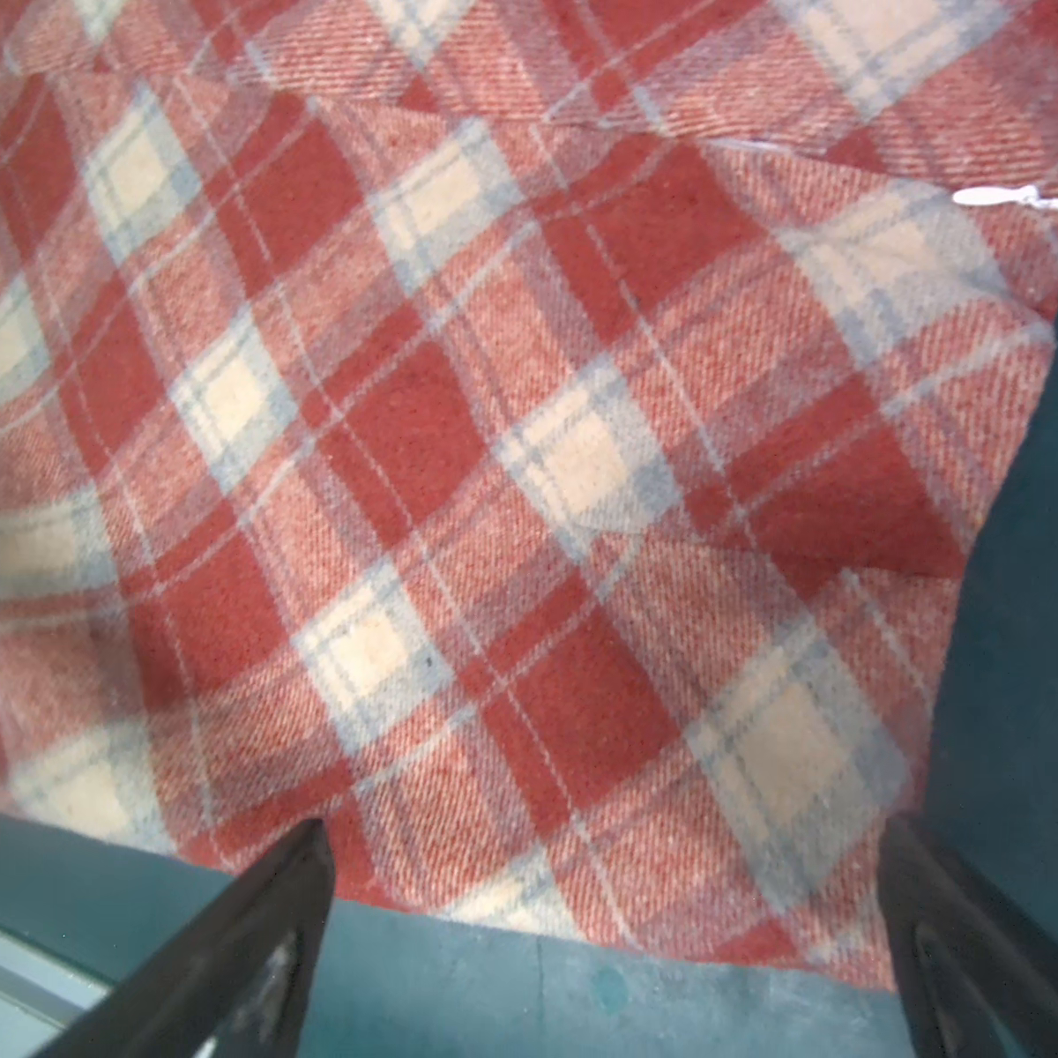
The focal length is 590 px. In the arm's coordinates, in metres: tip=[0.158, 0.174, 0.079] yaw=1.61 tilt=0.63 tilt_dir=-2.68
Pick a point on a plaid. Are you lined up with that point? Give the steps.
Plaid: pixel (406, 438)
Where the gripper would land, going straight down: (653, 760)
Error right in the image ≈ -0.073 m
Error up in the image ≈ 0.081 m
Image right, in the arm's axes = (cos(yaw), sin(yaw)) = (cos(1.61), sin(1.61)) = (-0.039, 0.999)
Image up, in the arm's axes = (-sin(yaw), cos(yaw)) = (-0.999, -0.039)
Move = error right · image right + error up · image up = -0.073 · (-0.039, 0.999) + 0.081 · (-0.999, -0.039) = (-0.078, -0.076) m
Goal = tip + move = (0.158, 0.174) + (-0.078, -0.076) = (0.080, 0.098) m
Distance to move = √((-0.078)² + (-0.076)²) = 0.109 m
Lined up (within 0.02 m)? 0.109 ≥ 0.02, so no
